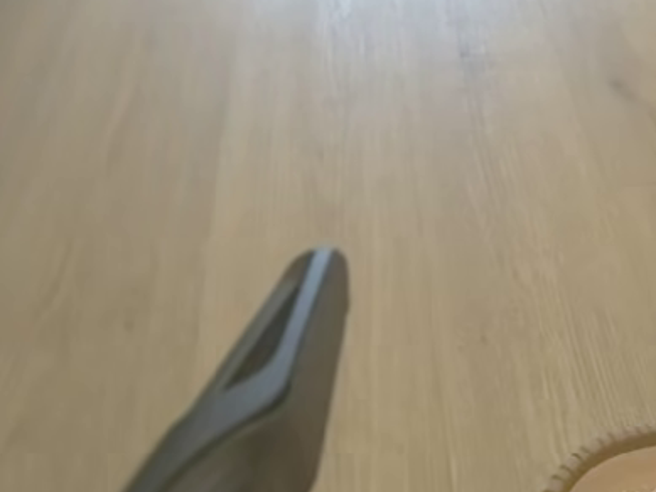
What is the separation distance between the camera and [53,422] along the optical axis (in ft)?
2.248

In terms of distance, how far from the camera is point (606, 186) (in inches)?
30.98

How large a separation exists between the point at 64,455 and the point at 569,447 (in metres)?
0.363

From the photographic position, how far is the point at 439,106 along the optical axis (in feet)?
2.927

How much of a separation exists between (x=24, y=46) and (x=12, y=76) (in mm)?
60

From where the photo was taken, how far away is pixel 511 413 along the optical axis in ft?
2.078

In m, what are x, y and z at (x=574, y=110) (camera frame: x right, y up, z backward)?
(0.265, 0.149, -0.873)

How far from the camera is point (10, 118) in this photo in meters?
0.938

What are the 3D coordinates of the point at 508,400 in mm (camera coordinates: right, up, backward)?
(138, -121, -642)

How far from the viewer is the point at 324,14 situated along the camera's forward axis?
1037mm

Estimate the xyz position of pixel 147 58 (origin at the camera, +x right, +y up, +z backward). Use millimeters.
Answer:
(-200, 215, -993)

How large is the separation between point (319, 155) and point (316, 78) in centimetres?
13.2

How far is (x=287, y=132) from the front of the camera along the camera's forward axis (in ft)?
2.904

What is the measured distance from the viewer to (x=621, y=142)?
0.827m

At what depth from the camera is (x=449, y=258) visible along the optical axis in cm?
74.5
